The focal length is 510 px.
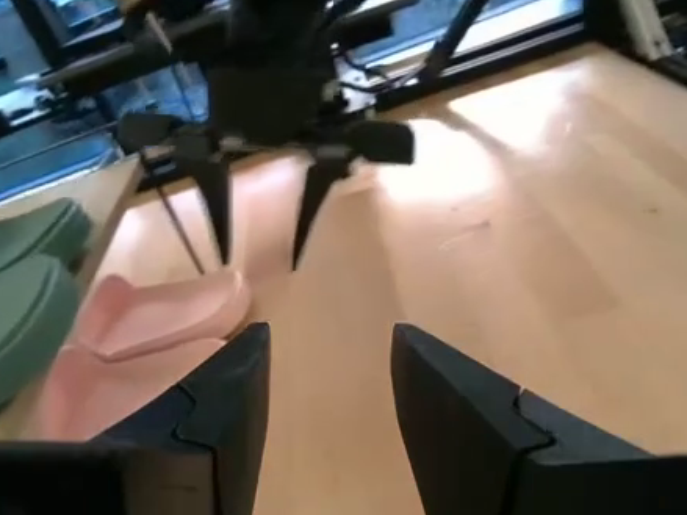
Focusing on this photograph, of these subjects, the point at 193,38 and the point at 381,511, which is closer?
the point at 381,511

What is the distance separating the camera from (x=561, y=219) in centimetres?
42.3

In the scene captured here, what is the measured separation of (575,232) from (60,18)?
108.0 cm

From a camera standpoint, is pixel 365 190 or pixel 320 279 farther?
pixel 365 190

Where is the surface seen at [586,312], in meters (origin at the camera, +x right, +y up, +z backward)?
(0.154, -0.035, -0.343)

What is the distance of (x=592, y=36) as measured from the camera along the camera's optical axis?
2.193ft

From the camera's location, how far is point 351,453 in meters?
0.305

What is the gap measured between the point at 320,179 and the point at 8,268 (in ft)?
0.599

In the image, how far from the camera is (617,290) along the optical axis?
351 millimetres

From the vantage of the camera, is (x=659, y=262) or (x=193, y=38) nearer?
(x=659, y=262)

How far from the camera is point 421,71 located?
68.4 centimetres

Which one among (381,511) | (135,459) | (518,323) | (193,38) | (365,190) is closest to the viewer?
(135,459)

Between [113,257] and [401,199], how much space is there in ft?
1.141

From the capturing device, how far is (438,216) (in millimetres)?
472

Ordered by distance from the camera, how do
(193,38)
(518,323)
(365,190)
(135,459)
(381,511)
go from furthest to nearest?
(193,38), (365,190), (518,323), (381,511), (135,459)

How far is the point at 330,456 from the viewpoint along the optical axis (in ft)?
1.009

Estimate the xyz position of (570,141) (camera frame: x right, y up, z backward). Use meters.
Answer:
(0.214, 0.110, -0.507)

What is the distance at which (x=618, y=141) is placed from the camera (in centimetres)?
48.7

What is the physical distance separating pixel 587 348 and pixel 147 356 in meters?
0.317

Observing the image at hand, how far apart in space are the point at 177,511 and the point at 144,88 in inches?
41.94

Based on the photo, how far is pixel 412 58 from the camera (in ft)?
2.397

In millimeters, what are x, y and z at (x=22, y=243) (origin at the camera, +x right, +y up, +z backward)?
(-181, 8, -267)

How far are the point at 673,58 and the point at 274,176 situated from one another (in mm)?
450
